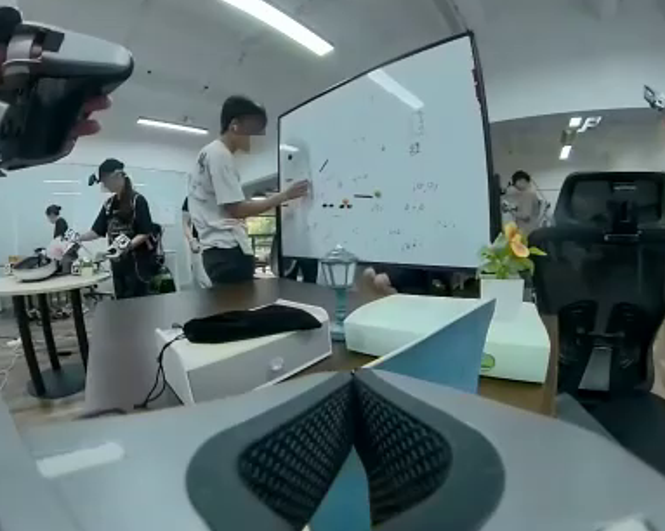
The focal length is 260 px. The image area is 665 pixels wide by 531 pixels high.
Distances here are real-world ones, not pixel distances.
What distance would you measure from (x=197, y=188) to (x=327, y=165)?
63.4 cm

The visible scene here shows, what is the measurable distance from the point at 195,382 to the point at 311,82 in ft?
15.567

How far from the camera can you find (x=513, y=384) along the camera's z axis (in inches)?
11.71

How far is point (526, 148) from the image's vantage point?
10.564 ft

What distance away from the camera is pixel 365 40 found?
9.157 ft

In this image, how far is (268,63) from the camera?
11.004 ft

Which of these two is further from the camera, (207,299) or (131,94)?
(131,94)

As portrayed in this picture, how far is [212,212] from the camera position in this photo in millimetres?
1177

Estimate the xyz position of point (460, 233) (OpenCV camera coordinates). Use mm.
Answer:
(440, -107, 831)

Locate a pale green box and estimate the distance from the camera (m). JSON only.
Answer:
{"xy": [407, 321], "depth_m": 0.416}

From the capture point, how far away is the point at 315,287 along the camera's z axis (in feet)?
3.447

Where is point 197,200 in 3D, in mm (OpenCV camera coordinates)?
(-651, -302, 1171)

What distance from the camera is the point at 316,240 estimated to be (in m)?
1.343

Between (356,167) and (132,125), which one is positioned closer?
(356,167)

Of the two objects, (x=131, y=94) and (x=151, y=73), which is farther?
(x=131, y=94)

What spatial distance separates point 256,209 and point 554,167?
14.581 ft

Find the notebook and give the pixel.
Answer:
(448, 347)

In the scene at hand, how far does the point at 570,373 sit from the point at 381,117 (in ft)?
3.955

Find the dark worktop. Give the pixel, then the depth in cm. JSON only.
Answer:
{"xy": [138, 314], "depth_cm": 70.6}

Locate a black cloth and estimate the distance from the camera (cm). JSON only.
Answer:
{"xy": [249, 321], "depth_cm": 36.6}

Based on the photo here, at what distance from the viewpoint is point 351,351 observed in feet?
1.520
